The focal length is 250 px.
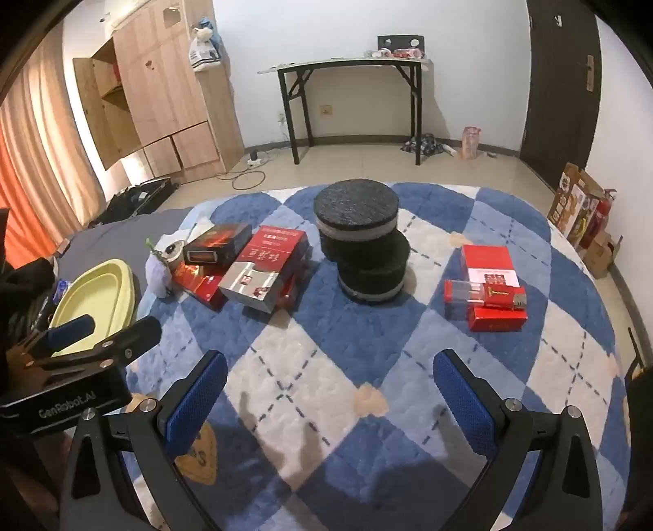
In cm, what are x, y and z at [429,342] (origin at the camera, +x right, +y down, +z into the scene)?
(8.7, 5.0, 20.0)

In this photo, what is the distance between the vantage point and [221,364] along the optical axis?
104mm

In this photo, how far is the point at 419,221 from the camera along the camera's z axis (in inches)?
11.26

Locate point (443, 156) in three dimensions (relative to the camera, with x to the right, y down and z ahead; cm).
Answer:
(84.4, -93.3, 152.7)

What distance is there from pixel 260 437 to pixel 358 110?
200.4 centimetres

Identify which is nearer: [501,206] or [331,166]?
[501,206]

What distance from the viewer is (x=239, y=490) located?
141mm

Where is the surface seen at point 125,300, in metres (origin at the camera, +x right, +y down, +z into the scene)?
(-0.274, 0.023, 0.258)

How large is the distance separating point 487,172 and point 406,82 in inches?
34.16

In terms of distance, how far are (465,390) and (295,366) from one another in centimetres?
15.5

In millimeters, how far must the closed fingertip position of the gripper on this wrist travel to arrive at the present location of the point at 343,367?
81

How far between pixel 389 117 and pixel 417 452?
6.606ft

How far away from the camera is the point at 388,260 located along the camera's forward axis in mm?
203

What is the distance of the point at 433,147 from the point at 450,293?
179.1 centimetres

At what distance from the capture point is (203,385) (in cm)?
8.4

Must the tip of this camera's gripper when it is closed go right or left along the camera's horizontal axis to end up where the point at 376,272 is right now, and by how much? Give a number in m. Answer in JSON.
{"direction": "right", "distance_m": 0.038}

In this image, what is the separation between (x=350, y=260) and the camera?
19.6 centimetres

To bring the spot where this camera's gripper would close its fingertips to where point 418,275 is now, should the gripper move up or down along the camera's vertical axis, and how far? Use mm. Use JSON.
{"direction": "up", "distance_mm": 44}

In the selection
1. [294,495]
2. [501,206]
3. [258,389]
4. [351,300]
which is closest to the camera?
[294,495]

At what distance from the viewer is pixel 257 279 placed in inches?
8.53

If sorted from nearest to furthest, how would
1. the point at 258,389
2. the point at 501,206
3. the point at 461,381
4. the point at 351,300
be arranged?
the point at 461,381, the point at 258,389, the point at 351,300, the point at 501,206

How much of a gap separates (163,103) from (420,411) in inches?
81.67

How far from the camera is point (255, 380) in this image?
8.12 inches

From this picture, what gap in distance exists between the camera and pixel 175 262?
10.89 inches

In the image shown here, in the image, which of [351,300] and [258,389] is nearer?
[258,389]

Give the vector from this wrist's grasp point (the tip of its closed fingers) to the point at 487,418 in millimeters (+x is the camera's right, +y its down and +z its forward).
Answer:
(52, 8, -67)

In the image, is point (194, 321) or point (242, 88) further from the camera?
point (242, 88)
